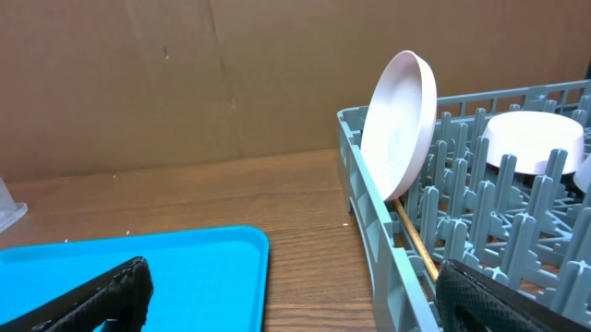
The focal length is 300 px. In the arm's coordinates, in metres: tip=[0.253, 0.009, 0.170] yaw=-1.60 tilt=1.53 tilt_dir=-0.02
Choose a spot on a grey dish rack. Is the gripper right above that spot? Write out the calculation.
Grey dish rack: pixel (501, 220)
Where the gripper would land: below the image
Offset right in the image ≈ 0.212 m
Offset up in the image ≈ 0.200 m
Image right, in the arm's axes = (cos(yaw), sin(yaw)) = (cos(-1.60), sin(-1.60)) = (-0.029, -1.000)
Image up, in the arm's axes = (-sin(yaw), cos(yaw)) = (1.000, -0.029)
Move = offset right × image right + offset up × image up = 0.212 × (-0.029, -1.000) + 0.200 × (1.000, -0.029) = (0.194, -0.218) m
Target = tip + move = (0.253, 0.009) + (0.194, -0.218) = (0.447, -0.209) m
Length of the move = √(0.194² + (-0.218)²) = 0.292 m
Lined up (within 0.02 m)? 0.292 ≥ 0.02, so no
